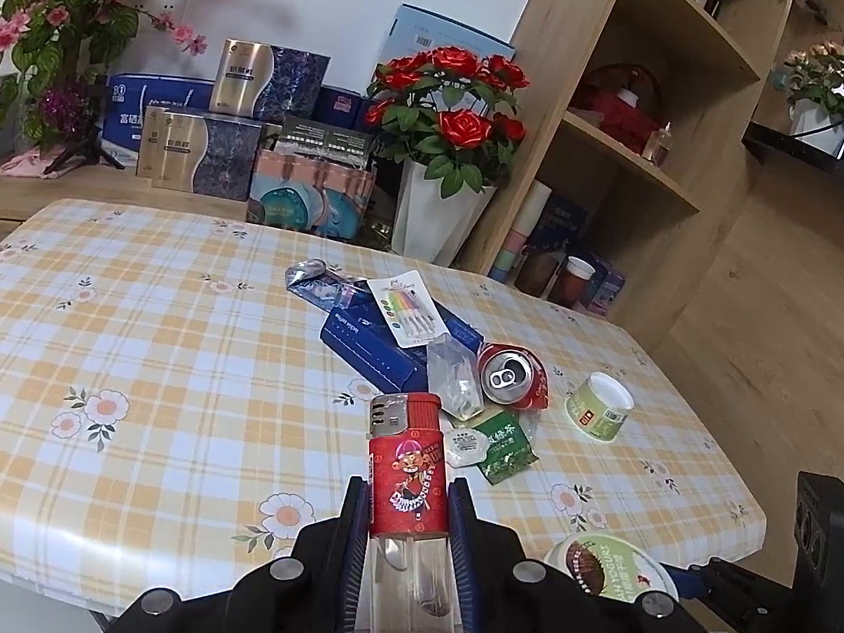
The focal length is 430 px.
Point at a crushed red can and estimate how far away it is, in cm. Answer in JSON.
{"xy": [512, 379], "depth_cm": 41.6}
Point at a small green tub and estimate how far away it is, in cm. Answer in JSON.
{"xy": [599, 407], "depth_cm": 48.3}
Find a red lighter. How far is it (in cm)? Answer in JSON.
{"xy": [410, 522], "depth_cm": 11.6}
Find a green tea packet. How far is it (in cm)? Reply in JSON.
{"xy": [503, 449], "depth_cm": 39.2}
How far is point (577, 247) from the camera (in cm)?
104.9
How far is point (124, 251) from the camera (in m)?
0.46
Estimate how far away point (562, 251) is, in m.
1.06
